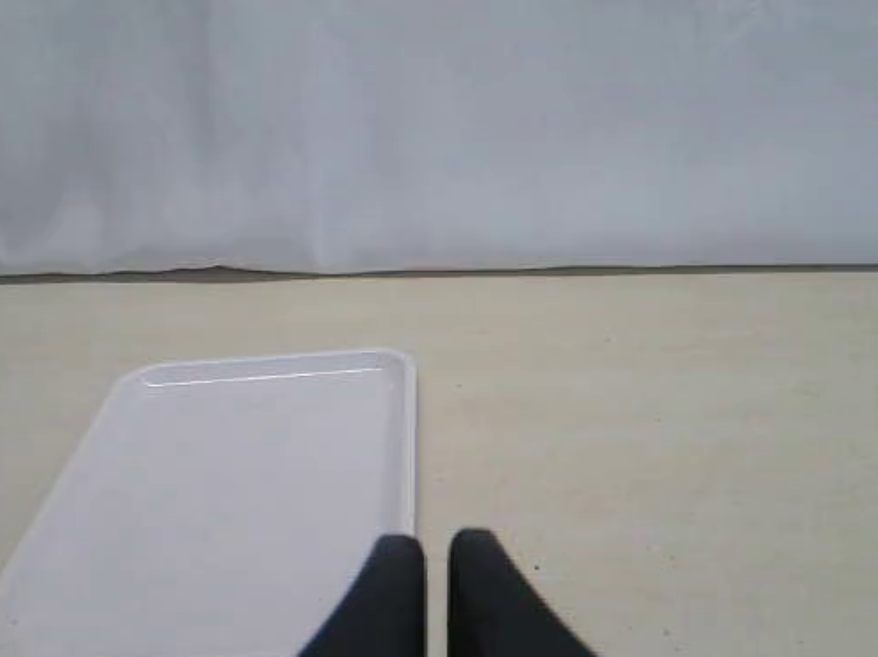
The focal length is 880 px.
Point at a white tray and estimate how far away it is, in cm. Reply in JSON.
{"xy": [209, 524], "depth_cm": 44.9}
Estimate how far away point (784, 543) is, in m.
0.406
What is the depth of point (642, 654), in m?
0.357
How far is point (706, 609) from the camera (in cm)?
37.5
